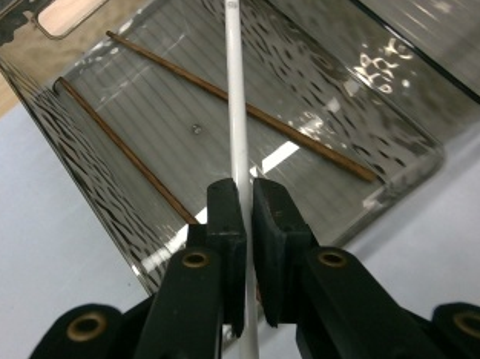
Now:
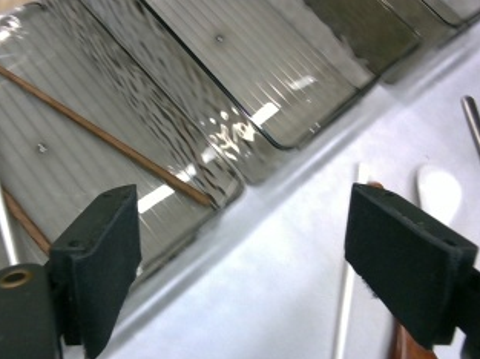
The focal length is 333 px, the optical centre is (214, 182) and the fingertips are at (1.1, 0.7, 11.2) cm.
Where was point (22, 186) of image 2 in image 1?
[183, 167]
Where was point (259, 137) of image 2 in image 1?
[455, 95]
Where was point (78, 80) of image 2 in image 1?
[223, 56]
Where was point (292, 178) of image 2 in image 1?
[479, 139]
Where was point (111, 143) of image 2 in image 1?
[261, 118]
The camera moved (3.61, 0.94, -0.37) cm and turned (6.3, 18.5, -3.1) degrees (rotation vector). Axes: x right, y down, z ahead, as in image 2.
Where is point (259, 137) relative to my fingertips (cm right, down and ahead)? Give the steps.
Same point in image 1: (455, 95)
Lens distortion: small
Without the rotation = (455, 95) rotated by (-6.3, -18.5, 3.1) degrees = (318, 152)
Disparity in x = 318 - 259 = 59 px
Pixels from centre = 318 - 214 = 104 px
Depth = (focal length * move right - pixels from centre * move ahead) / disparity = (333 * 3.61 - 104 * (-0.37)) / 59 = (1202.13 - (-38.48)) / 59 = 1240.61 / 59 = 21.0 cm
Right of the camera = (x - centre x) * depth / focal length = (259 - 214) * 21.0 / 333 = 2.8 cm
Down from the camera = (y - centre y) * depth / focal length = (137 - 182) * 21.0 / 333 = -2.8 cm
From the fingertips = (right, down, depth) - fingertips = (2.8, -2.8, 21.0) - (1.1, 0.7, 11.2) = (1.7, -3.5, 9.8) cm
If I closed now, would that point be between the fingertips? no
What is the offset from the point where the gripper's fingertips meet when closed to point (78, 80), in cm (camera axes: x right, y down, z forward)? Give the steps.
Same point in image 1: (223, 56)
Lens distortion: small
Without the rotation = (223, 56) rotated by (-6.3, -18.5, 3.1) degrees = (120, 90)
Disparity in x = 120 - 78 = 42 px
Pixels from centre = 120 - 214 = -94 px
Depth = (focal length * move right - pixels from centre * move ahead) / disparity = (333 * 3.61 - (-94) * (-0.37)) / 42 = (1202.13 - 34.78) / 42 = 1167.35 / 42 = 27.8 cm
Right of the camera = (x - centre x) * depth / focal length = (78 - 214) * 27.8 / 333 = -11.4 cm
Down from the camera = (y - centre y) * depth / focal length = (80 - 182) * 27.8 / 333 = -8.5 cm
From the fingertips = (right, down, depth) - fingertips = (-11.4, -8.5, 27.8) - (1.1, 0.7, 11.2) = (-12.5, -9.2, 16.6) cm
If I closed now, would that point be between the fingertips? no
